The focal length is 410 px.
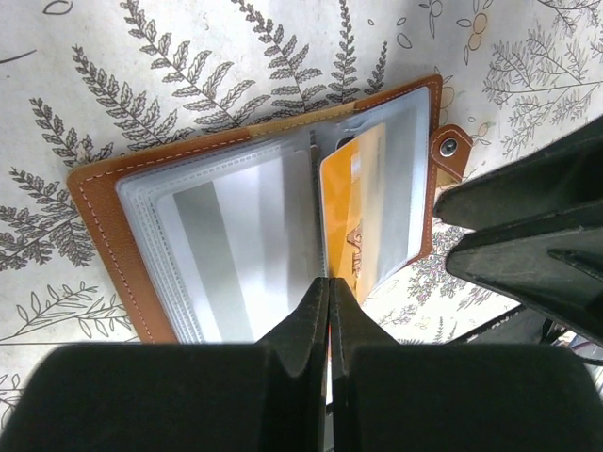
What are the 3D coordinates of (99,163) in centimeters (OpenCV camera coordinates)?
(-6.1, -1.9, 12.9)

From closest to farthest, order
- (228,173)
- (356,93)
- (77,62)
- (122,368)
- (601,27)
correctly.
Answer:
(122,368), (77,62), (228,173), (356,93), (601,27)

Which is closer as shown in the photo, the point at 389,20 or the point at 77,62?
the point at 77,62

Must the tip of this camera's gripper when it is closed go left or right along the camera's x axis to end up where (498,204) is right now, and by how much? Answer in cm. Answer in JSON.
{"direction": "right", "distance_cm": 7.1}

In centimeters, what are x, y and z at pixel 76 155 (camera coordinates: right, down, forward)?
(-6.7, -2.1, 12.7)

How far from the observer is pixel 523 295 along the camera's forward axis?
14.2 centimetres

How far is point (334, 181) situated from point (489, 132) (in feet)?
0.436

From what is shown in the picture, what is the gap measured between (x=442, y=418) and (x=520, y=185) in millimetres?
150

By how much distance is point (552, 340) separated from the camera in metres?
0.440

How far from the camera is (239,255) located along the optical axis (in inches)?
6.47

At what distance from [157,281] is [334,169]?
0.074 meters

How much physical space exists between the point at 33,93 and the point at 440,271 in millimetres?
234

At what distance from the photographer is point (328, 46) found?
0.151 m

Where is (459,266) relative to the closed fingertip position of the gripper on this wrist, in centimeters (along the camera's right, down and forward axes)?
(4.6, -0.5, -0.6)

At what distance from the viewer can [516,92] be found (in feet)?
0.731

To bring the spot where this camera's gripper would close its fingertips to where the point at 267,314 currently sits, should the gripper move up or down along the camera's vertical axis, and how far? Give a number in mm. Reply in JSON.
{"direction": "down", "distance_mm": 21}

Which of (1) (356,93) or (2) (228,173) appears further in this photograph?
(1) (356,93)

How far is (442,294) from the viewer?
0.281 metres

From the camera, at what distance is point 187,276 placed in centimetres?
15.3

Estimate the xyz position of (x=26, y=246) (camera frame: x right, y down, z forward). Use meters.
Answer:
(-0.084, 0.006, 0.131)

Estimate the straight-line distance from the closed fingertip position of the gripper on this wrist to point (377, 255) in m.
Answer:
0.051

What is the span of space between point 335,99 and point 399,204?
6.2cm

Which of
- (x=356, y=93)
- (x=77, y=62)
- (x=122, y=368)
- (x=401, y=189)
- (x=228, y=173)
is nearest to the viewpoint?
(x=122, y=368)

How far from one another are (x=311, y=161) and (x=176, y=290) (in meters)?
0.072

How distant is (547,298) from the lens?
14.2 cm

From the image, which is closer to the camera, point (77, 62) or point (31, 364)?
point (77, 62)

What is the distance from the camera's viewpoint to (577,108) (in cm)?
26.7
